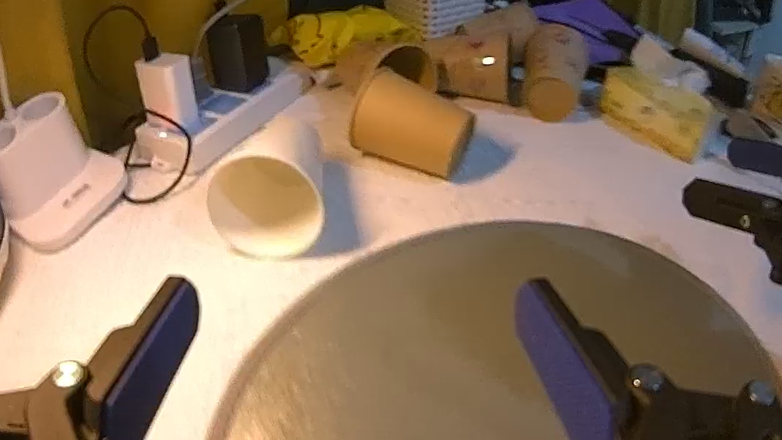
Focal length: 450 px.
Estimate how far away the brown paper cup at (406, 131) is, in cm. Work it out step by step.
Actual size ≈ 5.7 cm
Endpoints: (395, 162), (424, 89)
Apparent size = √((424 − 395)² + (162 − 89)²) = 79 px
Depth = focal length × actual size / apparent size = 450 × 5.7 / 79 = 32.5 cm
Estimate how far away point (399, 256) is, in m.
0.263
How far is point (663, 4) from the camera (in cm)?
86.2
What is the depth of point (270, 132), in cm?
27.0
